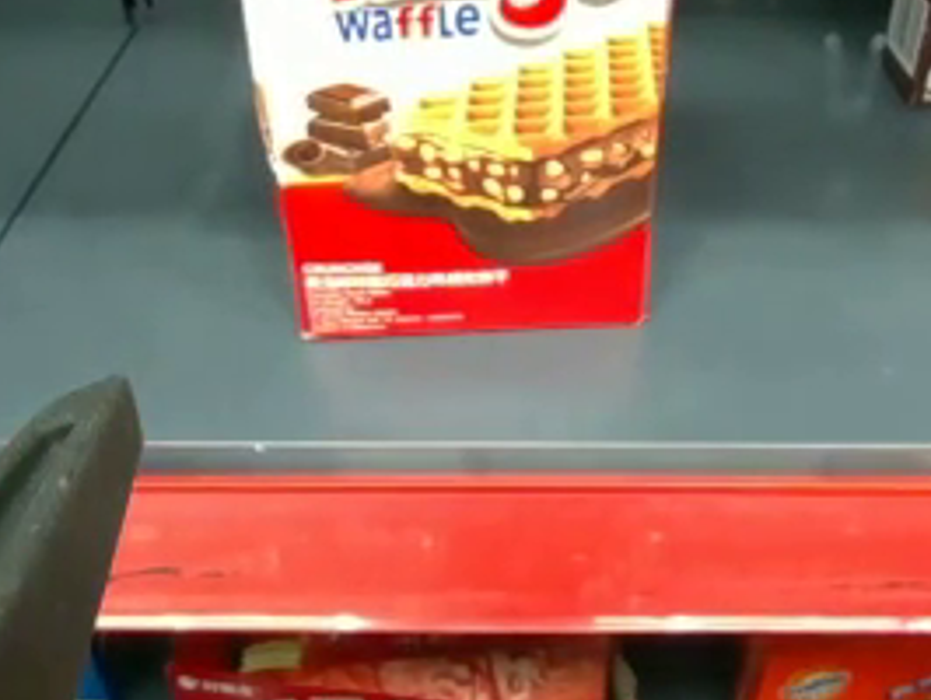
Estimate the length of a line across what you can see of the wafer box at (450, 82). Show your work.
Physical size ≈ 10.5 cm
Edge pixels: (253, 82), (666, 82)
Size in the image = 666 - 253 = 413 px
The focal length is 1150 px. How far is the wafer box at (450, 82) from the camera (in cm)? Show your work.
Distance = focal length * physical size / size in the image = 1150 * 10.5 / 413 = 29.2 cm
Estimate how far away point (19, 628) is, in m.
0.091
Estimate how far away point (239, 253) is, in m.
0.374
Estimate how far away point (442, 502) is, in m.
0.297
